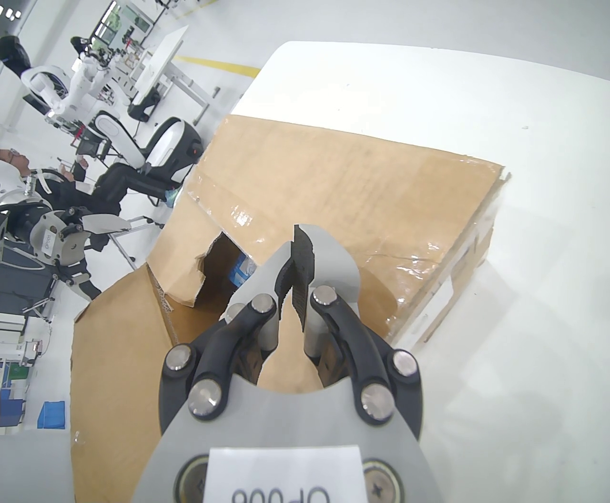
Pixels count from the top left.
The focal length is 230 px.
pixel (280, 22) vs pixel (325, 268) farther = Pixel (280, 22)
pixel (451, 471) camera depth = 7.2 inches
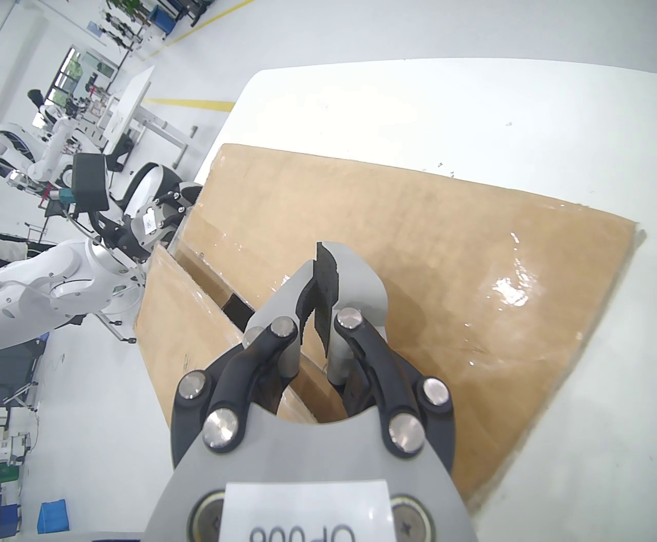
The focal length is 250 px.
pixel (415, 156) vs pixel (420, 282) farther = Pixel (415, 156)
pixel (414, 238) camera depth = 4.8 inches
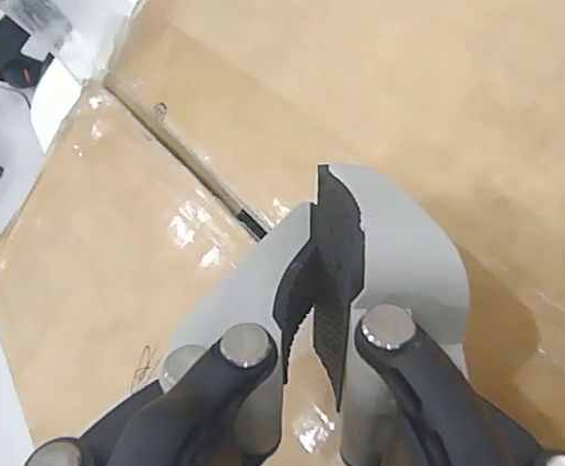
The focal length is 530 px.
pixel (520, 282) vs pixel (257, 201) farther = Pixel (257, 201)
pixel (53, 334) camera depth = 8.4 inches
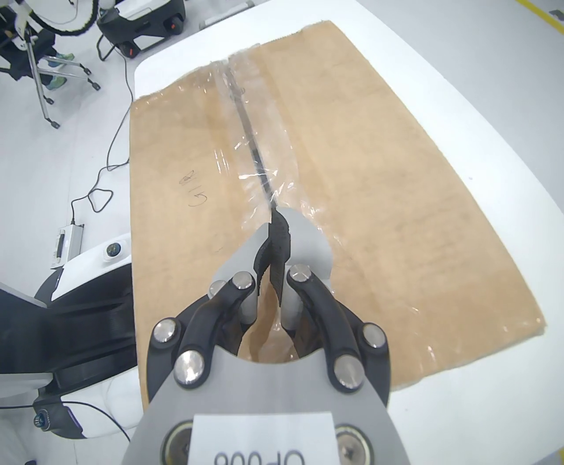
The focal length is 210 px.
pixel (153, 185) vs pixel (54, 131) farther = Pixel (54, 131)
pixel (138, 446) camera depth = 1.7 inches
